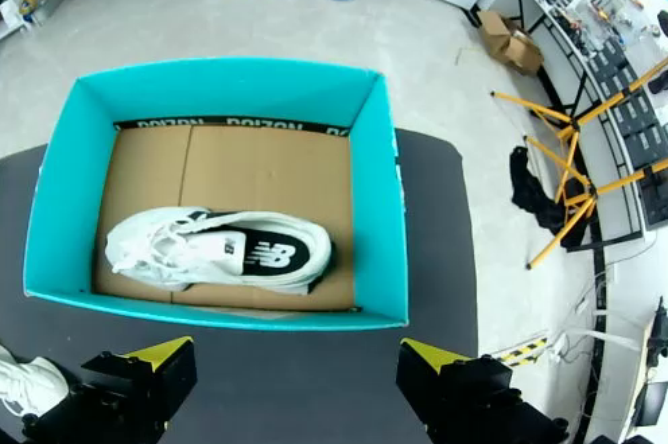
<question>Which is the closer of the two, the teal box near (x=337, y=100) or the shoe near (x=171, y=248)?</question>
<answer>That would be the shoe.</answer>
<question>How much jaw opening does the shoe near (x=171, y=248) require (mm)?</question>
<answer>About 76 mm, judging by the image.</answer>
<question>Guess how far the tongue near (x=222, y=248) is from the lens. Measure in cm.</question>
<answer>Roughly 29.6 cm.</answer>
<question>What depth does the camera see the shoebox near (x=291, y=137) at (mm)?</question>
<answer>Roughly 418 mm from the viewpoint.</answer>
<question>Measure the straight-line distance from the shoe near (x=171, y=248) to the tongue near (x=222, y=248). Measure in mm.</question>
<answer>Around 61 mm, point to point.</answer>
